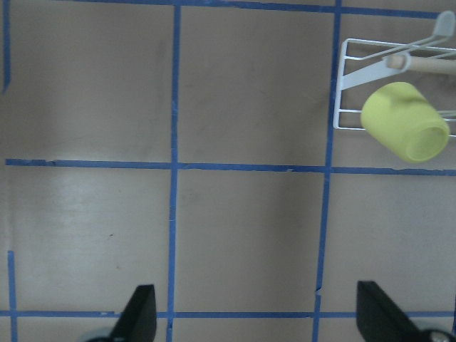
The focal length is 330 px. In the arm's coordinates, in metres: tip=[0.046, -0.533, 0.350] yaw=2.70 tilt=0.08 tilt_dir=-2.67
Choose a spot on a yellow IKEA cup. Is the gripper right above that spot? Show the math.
Yellow IKEA cup: pixel (397, 117)
Going straight down, the gripper lands at: (226, 198)
Offset right in the image ~ 0.190 m
Offset up in the image ~ 0.104 m
Image right, in the arm's axes = (cos(yaw), sin(yaw)) = (cos(2.70), sin(2.70)) = (-0.904, 0.427)
Image up, in the arm's axes = (-sin(yaw), cos(yaw)) = (-0.427, -0.904)
Move = offset right * image right + offset up * image up = 0.190 * (-0.904, 0.427) + 0.104 * (-0.427, -0.904) = (-0.216, -0.013) m
Target = tip + move = (0.046, -0.533) + (-0.216, -0.013) = (-0.170, -0.546) m
Length of the move = sqrt((-0.216)**2 + (-0.013)**2) = 0.216 m
Lined up (within 0.02 m)? 0.216 >= 0.02, so no
